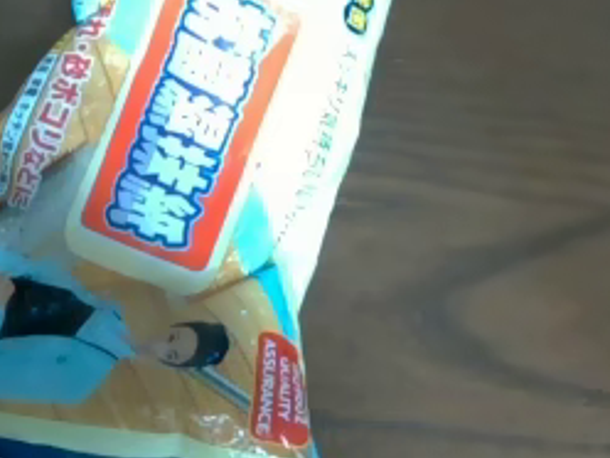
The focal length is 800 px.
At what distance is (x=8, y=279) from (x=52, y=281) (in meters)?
0.01

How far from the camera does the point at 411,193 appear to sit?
0.29 metres

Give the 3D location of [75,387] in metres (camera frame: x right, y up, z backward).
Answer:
(-0.057, -0.039, -0.198)

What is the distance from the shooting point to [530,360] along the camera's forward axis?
0.930ft

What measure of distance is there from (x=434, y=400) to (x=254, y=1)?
0.14 metres

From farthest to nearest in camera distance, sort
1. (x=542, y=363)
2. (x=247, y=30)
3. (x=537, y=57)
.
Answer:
1. (x=537, y=57)
2. (x=542, y=363)
3. (x=247, y=30)

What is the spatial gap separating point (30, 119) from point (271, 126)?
0.07 meters

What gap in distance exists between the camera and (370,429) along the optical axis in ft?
0.84

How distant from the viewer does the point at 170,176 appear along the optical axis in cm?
22.5

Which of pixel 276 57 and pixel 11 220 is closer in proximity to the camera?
pixel 11 220

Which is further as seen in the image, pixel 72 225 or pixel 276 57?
pixel 276 57

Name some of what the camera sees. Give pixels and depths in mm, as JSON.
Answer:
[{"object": "snack bag", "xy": [170, 188], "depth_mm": 225}]

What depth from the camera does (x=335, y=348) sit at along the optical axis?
26.2cm

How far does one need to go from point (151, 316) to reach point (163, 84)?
0.212ft

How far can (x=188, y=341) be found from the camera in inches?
8.29

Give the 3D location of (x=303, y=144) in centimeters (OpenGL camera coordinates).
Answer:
(-0.1, 2.6, -24.2)

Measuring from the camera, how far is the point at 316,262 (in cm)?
27.0

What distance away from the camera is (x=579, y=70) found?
13.45 inches
